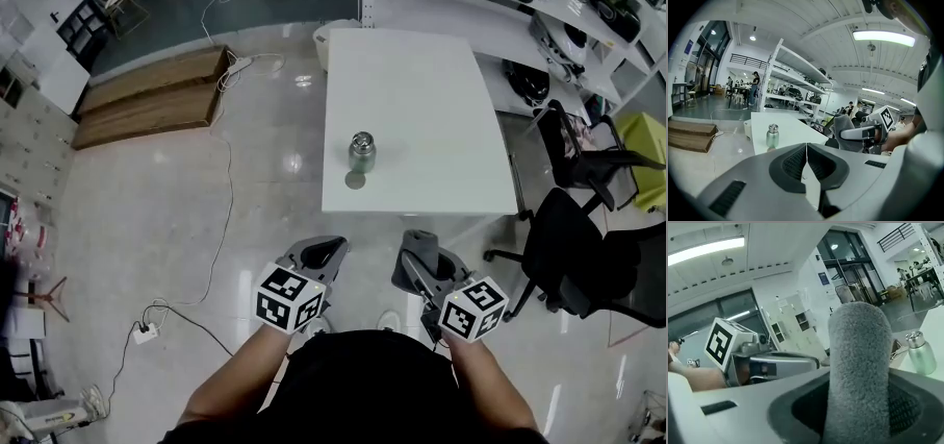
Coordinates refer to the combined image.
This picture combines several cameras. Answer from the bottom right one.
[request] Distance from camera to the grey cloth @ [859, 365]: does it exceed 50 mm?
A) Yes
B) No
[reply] A) Yes
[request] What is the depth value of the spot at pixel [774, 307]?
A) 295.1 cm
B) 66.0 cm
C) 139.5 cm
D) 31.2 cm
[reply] A) 295.1 cm
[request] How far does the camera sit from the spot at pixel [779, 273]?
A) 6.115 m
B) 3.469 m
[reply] B) 3.469 m
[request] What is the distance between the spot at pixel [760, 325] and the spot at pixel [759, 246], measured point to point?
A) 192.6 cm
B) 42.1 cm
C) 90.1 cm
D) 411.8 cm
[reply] A) 192.6 cm
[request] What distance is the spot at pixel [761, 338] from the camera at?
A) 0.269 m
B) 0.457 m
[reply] A) 0.269 m
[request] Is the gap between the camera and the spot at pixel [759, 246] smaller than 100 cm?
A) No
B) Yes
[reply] A) No
